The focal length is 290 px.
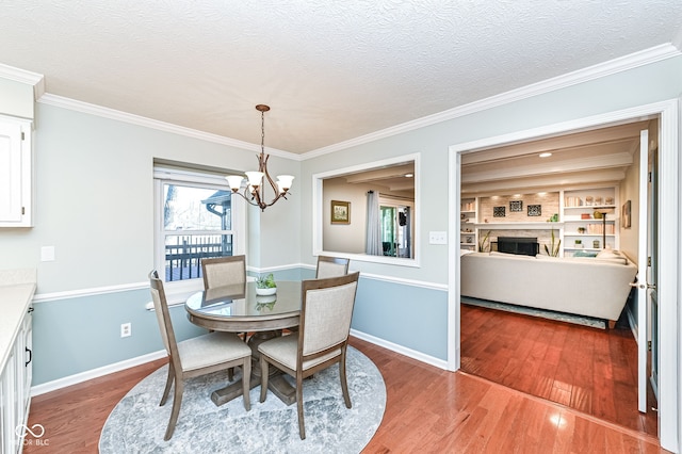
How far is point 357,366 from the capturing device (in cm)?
280

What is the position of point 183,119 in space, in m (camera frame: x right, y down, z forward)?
(-1.55, -1.06, 2.89)

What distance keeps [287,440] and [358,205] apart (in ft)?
16.1

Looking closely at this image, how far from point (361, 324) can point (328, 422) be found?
1587 millimetres

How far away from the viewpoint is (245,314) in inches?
80.2

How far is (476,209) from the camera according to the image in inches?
320

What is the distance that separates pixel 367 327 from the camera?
3.46 meters

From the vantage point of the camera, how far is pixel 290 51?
1.77 m

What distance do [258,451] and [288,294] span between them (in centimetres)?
113

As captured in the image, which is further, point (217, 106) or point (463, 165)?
point (463, 165)

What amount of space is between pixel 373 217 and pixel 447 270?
12.7ft

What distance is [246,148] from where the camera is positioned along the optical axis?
3672 millimetres

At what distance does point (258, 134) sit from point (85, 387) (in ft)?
9.22

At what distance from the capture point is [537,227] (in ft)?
23.8

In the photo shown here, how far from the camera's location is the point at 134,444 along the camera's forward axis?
1.78 m

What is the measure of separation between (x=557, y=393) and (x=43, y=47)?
430cm

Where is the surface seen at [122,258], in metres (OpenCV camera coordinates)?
(-2.06, 0.30, 2.75)

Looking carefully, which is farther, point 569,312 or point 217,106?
point 569,312

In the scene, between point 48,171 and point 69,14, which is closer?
point 69,14

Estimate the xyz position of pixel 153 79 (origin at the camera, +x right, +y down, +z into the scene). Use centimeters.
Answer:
(-134, -106, 211)

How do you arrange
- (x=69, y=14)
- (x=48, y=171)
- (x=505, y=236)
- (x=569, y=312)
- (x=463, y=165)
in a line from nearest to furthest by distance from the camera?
(x=69, y=14) < (x=48, y=171) < (x=569, y=312) < (x=463, y=165) < (x=505, y=236)

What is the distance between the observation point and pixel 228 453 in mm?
1712

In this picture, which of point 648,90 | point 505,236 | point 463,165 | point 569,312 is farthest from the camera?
point 505,236
